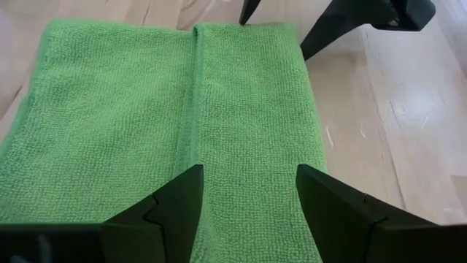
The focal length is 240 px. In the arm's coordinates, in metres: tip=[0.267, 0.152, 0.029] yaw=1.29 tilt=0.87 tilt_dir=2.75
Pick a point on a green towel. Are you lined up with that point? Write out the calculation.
Green towel: pixel (153, 101)
Going straight down, the gripper lands at: (238, 198)
Offset right in the image ≈ -0.065 m
Offset up in the image ≈ 0.069 m
Image right, in the arm's axes = (cos(yaw), sin(yaw)) = (cos(1.29), sin(1.29)) = (0.277, 0.961)
Image up, in the arm's axes = (-sin(yaw), cos(yaw)) = (-0.961, 0.277)
Move = offset right · image right + offset up · image up = -0.065 · (0.277, 0.961) + 0.069 · (-0.961, 0.277) = (-0.084, -0.043) m
Target = tip + move = (0.267, 0.152) + (-0.084, -0.043) = (0.183, 0.109) m
Distance to move = √((-0.084)² + (-0.043)²) = 0.094 m
Lined up (within 0.02 m)? 0.094 ≥ 0.02, so no
